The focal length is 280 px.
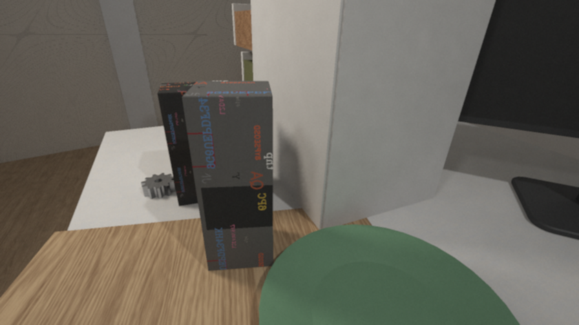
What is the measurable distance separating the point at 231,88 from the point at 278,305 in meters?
0.217

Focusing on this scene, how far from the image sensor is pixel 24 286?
0.300 metres

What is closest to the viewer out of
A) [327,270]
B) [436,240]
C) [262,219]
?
[262,219]

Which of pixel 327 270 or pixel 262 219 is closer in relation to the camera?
pixel 262 219

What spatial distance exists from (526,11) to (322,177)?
0.360m

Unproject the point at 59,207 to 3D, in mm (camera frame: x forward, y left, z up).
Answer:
(1779, 1482, -293)

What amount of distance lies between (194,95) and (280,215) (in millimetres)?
241

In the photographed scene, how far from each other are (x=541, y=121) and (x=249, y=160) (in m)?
0.450

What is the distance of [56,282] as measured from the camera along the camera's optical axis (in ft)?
1.004

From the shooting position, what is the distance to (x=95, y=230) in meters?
0.382

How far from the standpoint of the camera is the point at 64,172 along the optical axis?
218.6 cm

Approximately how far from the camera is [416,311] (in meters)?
0.281

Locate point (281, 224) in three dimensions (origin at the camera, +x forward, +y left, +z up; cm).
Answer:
(40.3, 1.2, -9.0)

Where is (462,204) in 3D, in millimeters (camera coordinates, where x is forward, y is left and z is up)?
(462, -289, -70)

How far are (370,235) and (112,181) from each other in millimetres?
450

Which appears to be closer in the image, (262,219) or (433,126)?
(262,219)

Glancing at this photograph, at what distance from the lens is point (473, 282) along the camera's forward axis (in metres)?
0.299

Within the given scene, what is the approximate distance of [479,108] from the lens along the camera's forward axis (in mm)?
444

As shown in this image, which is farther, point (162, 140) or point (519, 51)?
point (162, 140)

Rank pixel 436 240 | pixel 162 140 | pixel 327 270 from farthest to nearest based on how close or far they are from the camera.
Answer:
pixel 162 140, pixel 436 240, pixel 327 270

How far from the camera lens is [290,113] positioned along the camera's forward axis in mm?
420

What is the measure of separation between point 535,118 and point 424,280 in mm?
316

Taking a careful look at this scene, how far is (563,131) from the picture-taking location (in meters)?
0.411
